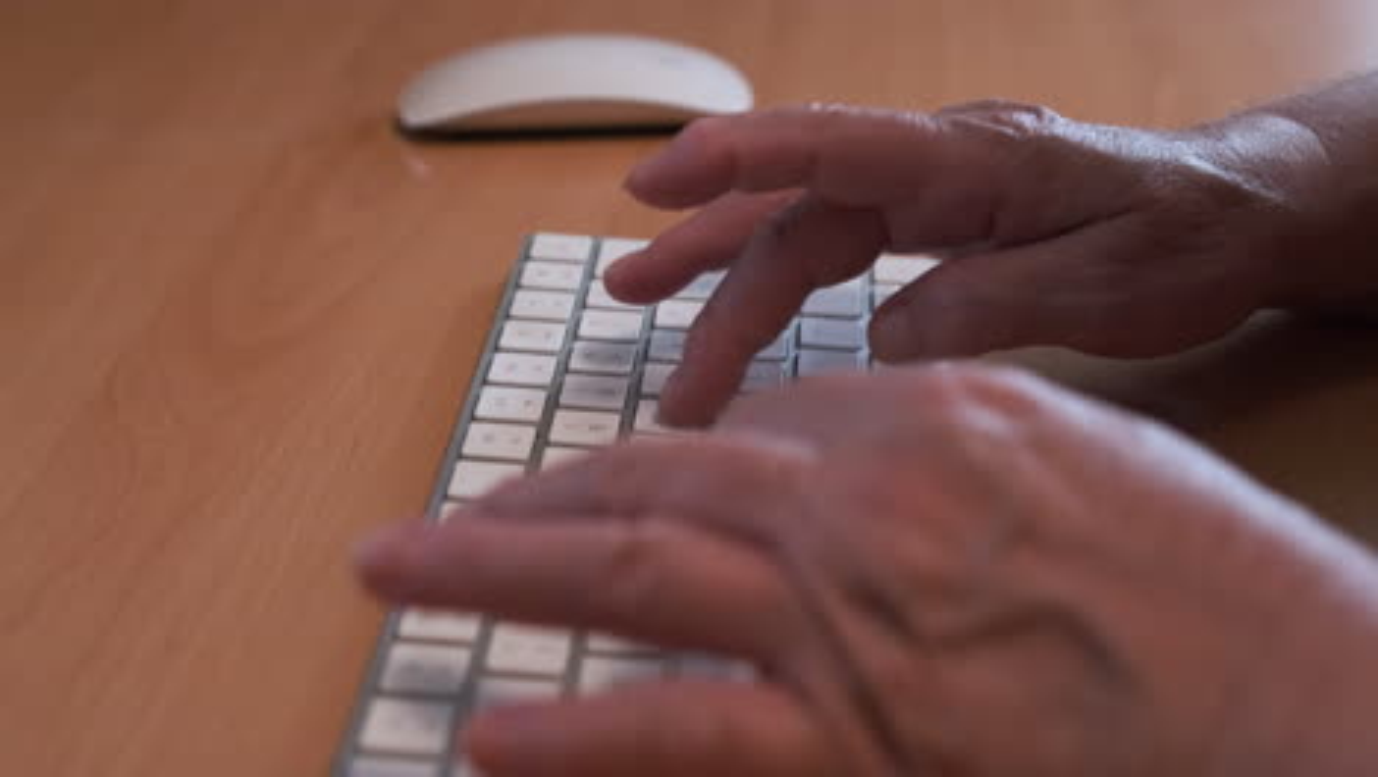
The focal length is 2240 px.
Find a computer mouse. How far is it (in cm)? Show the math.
Pixel: (572, 86)
Endpoints: (398, 98), (746, 80)
Span in pixels = sqrt((746 - 398)^2 + (98 - 80)^2) = 348 px
Physical span: about 10.4 cm
Distance = focal length * physical span / span in pixels = 2240 * 10.4 / 348 = 66.9 cm
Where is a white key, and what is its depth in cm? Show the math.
Pixel: (407, 728)
Endpoints: (363, 725), (451, 728)
Span in pixels = sqrt((451 - 363)^2 + (728 - 725)^2) = 88 px
Physical span: about 1.8 cm
Distance = focal length * physical span / span in pixels = 2240 * 1.8 / 88 = 45.8 cm
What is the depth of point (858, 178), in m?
0.524
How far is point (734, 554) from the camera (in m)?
0.414
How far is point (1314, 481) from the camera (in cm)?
51.3
